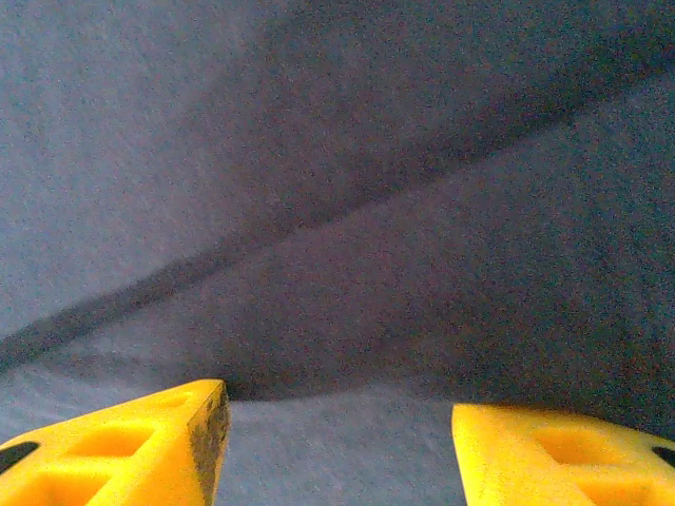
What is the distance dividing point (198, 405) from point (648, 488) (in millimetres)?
72

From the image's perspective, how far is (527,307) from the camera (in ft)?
0.255

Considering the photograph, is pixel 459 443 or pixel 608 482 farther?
pixel 459 443

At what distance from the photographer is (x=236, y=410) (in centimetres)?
10.9

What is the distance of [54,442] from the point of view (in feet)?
0.211

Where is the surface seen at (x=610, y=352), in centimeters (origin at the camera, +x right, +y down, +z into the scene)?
(5.0, 1.8, 7.5)

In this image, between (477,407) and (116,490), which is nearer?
(116,490)

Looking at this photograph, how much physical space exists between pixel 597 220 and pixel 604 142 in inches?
0.50

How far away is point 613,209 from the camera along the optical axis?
0.068 m

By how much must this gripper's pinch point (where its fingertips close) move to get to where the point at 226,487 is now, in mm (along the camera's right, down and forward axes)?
(-34, 37, 30)

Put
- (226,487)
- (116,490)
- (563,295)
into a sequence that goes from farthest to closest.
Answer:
1. (226,487)
2. (563,295)
3. (116,490)

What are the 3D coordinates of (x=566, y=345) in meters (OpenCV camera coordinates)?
(0.043, 0.017, 0.077)

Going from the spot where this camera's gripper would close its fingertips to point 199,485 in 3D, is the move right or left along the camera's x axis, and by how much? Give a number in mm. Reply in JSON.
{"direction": "left", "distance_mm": 27}

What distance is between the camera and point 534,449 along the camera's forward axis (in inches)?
2.49

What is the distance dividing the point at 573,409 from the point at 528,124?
54 mm

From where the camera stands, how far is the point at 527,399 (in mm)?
79

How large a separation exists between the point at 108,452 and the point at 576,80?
10.0 centimetres

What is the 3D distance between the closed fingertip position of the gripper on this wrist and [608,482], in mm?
52

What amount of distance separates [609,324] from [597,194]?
0.078 ft

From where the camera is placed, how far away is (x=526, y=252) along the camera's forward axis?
7.5 cm

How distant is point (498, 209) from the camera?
0.075 meters

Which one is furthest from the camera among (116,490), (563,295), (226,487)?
(226,487)

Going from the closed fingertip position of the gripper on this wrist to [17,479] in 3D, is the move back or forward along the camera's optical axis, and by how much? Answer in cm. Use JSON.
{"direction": "back", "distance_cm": 3.8}

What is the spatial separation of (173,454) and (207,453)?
17 mm

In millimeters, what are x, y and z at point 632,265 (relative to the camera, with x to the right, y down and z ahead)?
(50, 2, 69)

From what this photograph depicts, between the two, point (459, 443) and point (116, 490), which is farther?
point (459, 443)

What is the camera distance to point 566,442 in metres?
0.071
